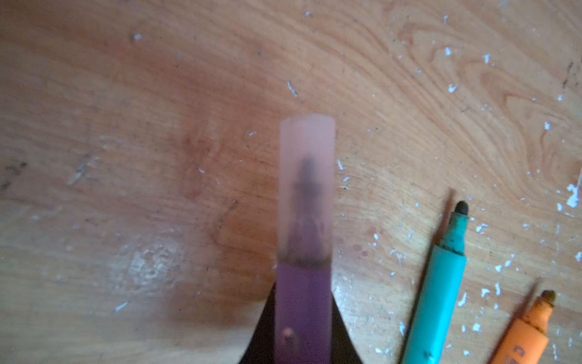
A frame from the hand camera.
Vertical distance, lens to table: 9 cm
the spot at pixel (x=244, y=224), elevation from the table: 0 cm
